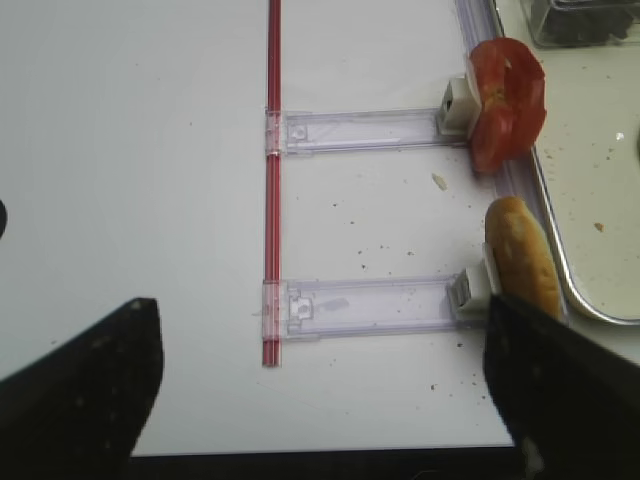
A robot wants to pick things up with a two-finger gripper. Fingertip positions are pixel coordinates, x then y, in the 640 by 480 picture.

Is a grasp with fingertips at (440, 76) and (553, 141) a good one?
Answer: Yes

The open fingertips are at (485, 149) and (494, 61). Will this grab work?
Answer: No

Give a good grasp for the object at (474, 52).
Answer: [[435, 109], [545, 98]]

